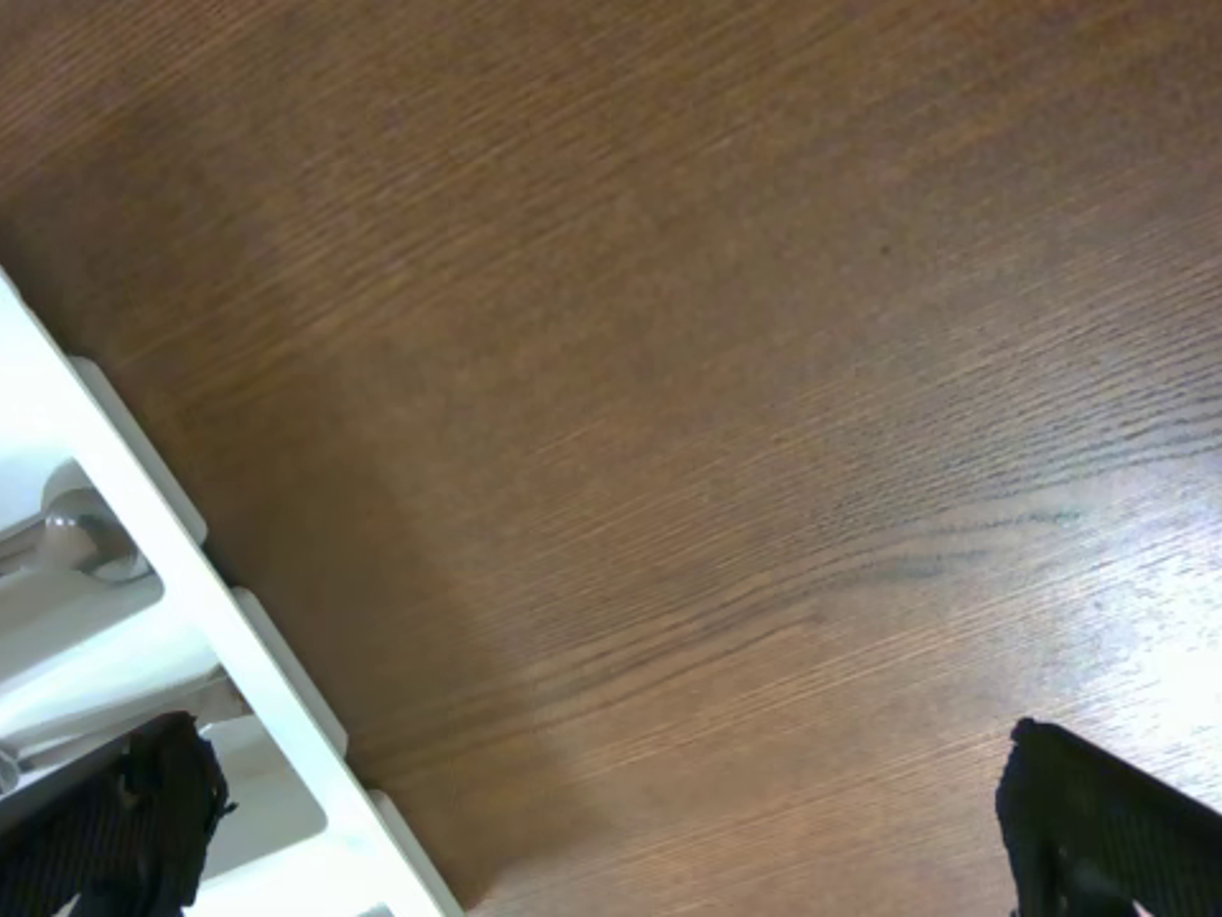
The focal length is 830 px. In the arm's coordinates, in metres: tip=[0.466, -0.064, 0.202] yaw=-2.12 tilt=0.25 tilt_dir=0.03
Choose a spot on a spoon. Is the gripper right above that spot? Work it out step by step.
Spoon: at (77, 538)
Where the gripper would land: (687, 427)
Gap right in the image ~ -0.233 m
Gap up in the image ~ -0.048 m
Image right, in the arm's axes = (cos(yaw), sin(yaw)) = (cos(-2.12), sin(-2.12)) = (-0.522, -0.853)
Image up, in the arm's axes = (-sin(yaw), cos(yaw)) = (0.853, -0.522)
Move = gap right * image right + gap up * image up = -0.233 * (-0.522, -0.853) + (-0.048) * (0.853, -0.522) = (0.081, 0.224) m
Goal = tip + move = (0.466, -0.064) + (0.081, 0.224) = (0.547, 0.160) m
Length of the move = sqrt(0.081**2 + 0.224**2) = 0.238 m
Lined up (within 0.02 m)? 0.238 >= 0.02, so no
